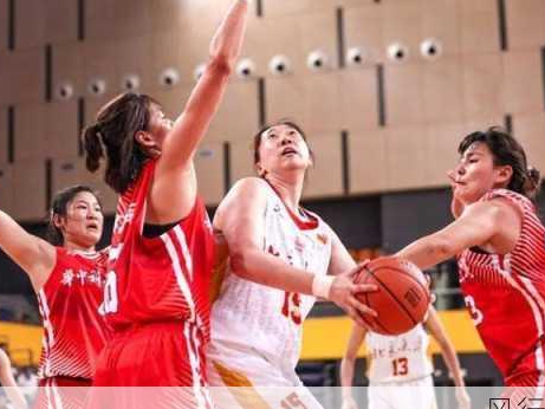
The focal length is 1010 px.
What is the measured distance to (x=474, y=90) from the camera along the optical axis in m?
19.0

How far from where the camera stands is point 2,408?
11.0 m

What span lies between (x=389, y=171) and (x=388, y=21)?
2955mm

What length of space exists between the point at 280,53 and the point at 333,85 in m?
1.37

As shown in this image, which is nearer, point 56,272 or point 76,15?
point 56,272

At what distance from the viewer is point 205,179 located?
20695mm

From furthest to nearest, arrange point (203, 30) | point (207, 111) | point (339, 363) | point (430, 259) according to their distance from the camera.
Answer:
point (203, 30), point (339, 363), point (430, 259), point (207, 111)

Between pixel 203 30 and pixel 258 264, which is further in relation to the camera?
pixel 203 30

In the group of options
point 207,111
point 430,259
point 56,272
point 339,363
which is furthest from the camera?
point 339,363

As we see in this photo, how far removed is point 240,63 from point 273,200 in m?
16.8

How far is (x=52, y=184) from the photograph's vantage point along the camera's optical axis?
21.5 meters

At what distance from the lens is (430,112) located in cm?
1920

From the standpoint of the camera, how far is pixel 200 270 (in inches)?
135

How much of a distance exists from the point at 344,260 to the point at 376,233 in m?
15.7

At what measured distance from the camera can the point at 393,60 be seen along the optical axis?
63.9ft

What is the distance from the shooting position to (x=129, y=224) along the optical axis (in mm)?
3389

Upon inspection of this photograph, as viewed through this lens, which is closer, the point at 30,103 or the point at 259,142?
the point at 259,142

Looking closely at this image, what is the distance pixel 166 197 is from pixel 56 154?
1893cm

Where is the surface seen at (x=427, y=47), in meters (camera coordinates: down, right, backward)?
(-2.98, 2.95, -19.16)

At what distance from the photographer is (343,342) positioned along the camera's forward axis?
16.3 metres

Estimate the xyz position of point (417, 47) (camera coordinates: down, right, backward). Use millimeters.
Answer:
(-3016, 2800, -19365)

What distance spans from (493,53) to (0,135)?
10689 mm

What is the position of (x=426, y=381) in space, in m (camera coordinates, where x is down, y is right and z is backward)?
(1.51, 1.31, -8.61)
